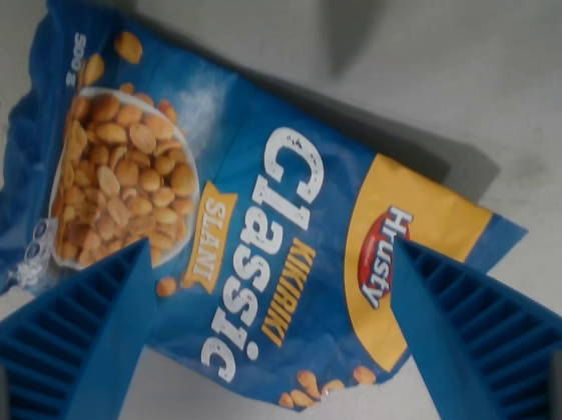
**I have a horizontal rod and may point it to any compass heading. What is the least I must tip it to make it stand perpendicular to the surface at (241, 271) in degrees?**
79

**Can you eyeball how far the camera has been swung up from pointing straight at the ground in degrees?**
19

